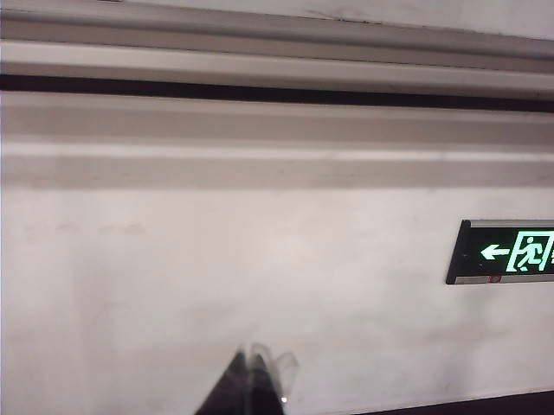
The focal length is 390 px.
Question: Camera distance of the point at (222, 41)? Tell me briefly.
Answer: 335 millimeters or so.

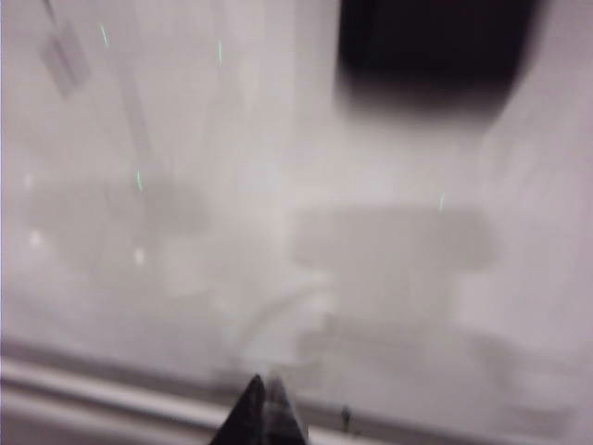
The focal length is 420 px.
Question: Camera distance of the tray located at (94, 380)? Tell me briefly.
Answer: 271 millimeters or so.

